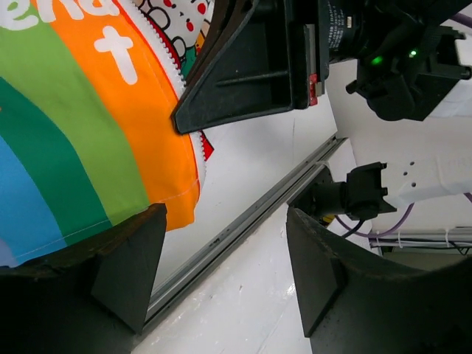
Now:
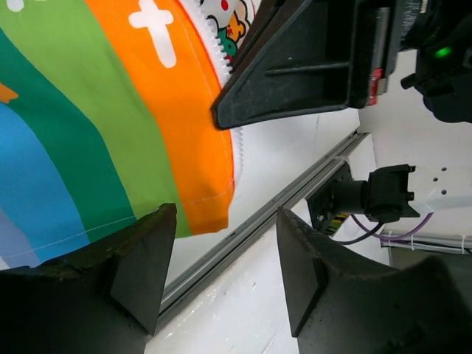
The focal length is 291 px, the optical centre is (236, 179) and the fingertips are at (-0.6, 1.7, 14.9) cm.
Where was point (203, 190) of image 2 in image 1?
[169, 189]
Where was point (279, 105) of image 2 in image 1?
[232, 110]
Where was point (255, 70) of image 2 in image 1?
[206, 82]
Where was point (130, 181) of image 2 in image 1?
[104, 184]
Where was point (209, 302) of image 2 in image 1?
[196, 305]
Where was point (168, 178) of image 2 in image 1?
[138, 179]
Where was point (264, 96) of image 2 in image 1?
[217, 104]
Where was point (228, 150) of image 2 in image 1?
[190, 153]
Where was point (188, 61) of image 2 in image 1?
[148, 78]
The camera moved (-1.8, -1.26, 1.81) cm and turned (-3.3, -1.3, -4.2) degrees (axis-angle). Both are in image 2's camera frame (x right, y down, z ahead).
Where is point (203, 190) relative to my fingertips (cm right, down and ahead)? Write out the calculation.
In image 1: (169, 189)
Lens distortion: small
Without the rotation = (169, 189) rotated by (3.3, 1.3, 4.2) degrees = (176, 168)
Parallax in x = 176 - 203 = -27 px
Pixels from centre = 176 - 236 = -60 px
Depth = (focal length × move right - pixels from centre × move ahead) / parallax = (291 × (-1.8) - (-60) × 1.81) / (-27) = (-523.8 - (-108.6)) / (-27) = -415.2 / (-27) = 15.4 cm
Right of the camera = (x - centre x) × depth / focal length = (203 - 236) × 15.4 / 291 = -1.7 cm
Down from the camera = (y - centre y) × depth / focal length = (190 - 179) × 15.4 / 291 = 0.6 cm
From the fingertips = (right, down, depth) - fingertips = (-1.7, 0.6, 15.4) - (-0.6, 1.7, 14.9) = (-1.1, -1.1, 0.5) cm
Between the fingers? maybe
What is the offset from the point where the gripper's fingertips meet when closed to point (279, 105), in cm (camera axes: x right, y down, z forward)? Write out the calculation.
In image 1: (232, 110)
Lens distortion: small
Without the rotation = (232, 110) rotated by (3.3, 1.3, 4.2) degrees = (244, 92)
Parallax in x = 244 - 279 = -35 px
Pixels from centre = 244 - 236 = 8 px
Depth = (focal length × move right - pixels from centre × move ahead) / parallax = (291 × (-1.8) - 8 × 1.81) / (-35) = (-523.8 - 14.48) / (-35) = -538.28 / (-35) = 15.4 cm
Right of the camera = (x - centre x) × depth / focal length = (279 - 236) × 15.4 / 291 = 2.3 cm
Down from the camera = (y - centre y) × depth / focal length = (105 - 179) × 15.4 / 291 = -3.9 cm
From the fingertips = (right, down, depth) - fingertips = (2.3, -3.9, 15.4) - (-0.6, 1.7, 14.9) = (2.9, -5.6, 0.5) cm
Between the fingers? no
